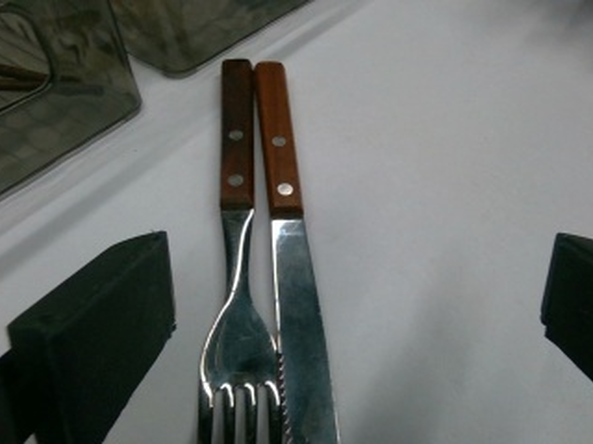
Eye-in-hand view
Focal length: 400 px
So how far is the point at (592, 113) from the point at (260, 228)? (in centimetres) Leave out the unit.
19.4
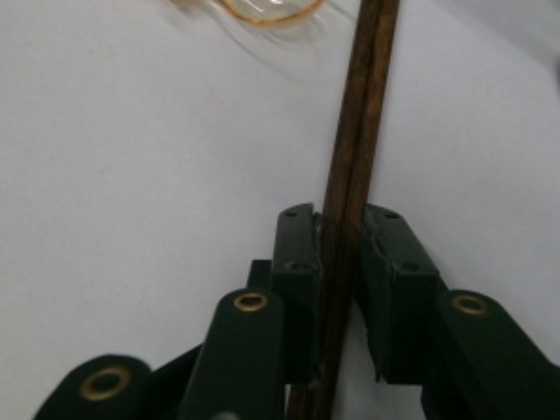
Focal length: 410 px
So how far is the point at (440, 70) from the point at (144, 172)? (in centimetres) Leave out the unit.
10.0
